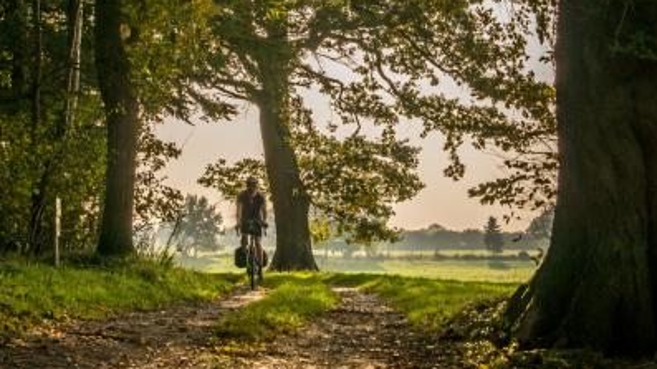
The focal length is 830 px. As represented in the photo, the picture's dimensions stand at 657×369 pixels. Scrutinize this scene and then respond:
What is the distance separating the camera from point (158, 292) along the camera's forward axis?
668 inches

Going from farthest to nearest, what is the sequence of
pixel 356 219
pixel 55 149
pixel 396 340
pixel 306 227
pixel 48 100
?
pixel 306 227, pixel 356 219, pixel 48 100, pixel 55 149, pixel 396 340

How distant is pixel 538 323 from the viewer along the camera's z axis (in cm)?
1067

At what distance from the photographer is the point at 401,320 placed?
15859 mm

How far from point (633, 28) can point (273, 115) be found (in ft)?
80.8

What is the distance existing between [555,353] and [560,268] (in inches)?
62.1

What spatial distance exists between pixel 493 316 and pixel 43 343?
6002 millimetres

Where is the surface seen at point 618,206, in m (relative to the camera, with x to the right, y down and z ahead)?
(3.71, 0.28, 10.46)

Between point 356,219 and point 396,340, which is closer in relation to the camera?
point 396,340

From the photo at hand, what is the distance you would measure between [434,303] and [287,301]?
2928 mm

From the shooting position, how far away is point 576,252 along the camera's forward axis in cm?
1088

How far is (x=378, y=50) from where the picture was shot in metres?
27.3

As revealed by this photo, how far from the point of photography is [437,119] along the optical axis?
2343 centimetres

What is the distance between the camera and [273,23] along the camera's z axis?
92.7ft

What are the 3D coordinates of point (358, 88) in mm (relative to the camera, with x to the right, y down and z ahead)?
(993, -3176, 27412)

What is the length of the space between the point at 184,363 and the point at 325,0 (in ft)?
62.8

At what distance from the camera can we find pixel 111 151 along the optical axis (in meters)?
20.1

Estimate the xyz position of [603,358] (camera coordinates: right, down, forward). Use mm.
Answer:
(3193, 2020, 9590)

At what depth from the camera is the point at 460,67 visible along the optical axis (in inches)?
923

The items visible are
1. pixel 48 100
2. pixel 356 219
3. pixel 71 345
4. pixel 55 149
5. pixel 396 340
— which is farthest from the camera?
pixel 356 219

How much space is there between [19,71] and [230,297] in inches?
318

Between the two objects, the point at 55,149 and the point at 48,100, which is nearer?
the point at 55,149
